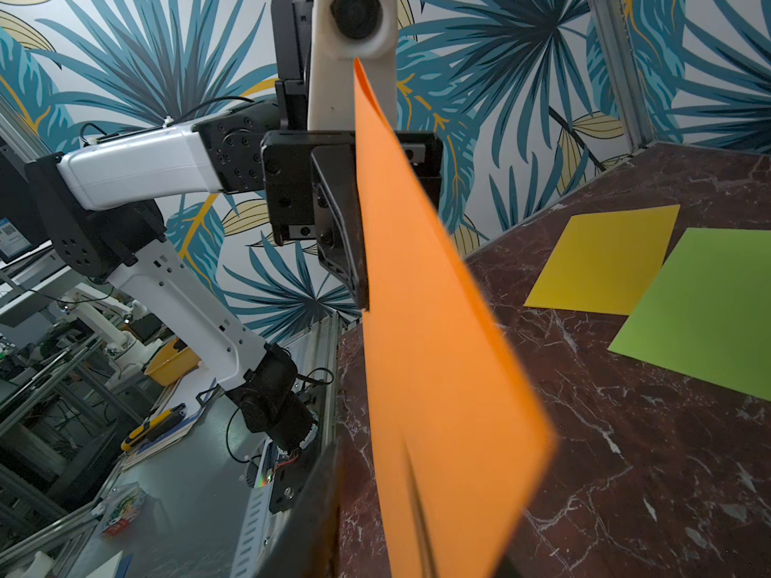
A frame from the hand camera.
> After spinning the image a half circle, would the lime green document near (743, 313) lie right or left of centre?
left
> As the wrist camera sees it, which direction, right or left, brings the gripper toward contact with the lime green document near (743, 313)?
right
